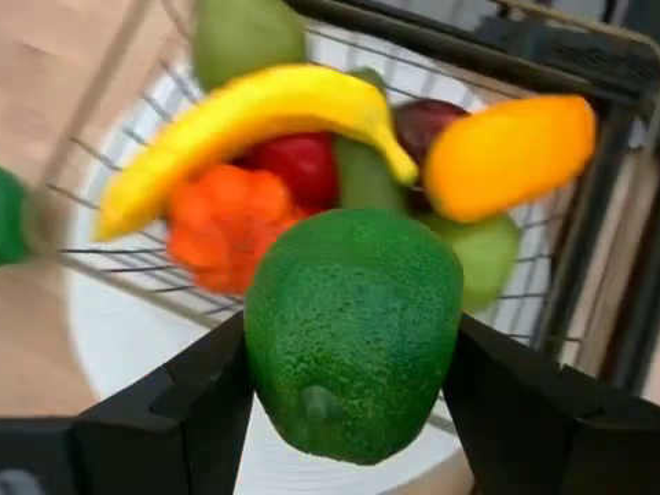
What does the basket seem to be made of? Metal wire
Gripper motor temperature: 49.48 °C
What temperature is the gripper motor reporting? The gripper motor is reporting 49.48 °C.
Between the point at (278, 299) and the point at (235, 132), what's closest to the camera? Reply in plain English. Of the point at (278, 299) and the point at (235, 132), the camera is closer to the point at (278, 299).
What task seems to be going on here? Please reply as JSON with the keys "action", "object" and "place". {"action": "moving an item into or out of a basket", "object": "green fruit-like item", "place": "wire basket"}
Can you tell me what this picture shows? A dark gripper holds a bumpy green fruit-like object above a wire basket filled with colourful fruit and vegetable-shaped items, including a yellow banana.
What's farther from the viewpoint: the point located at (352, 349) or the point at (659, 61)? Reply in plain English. From the camera's viewpoint, the farther of the point located at (352, 349) and the point at (659, 61) is the point at (659, 61).
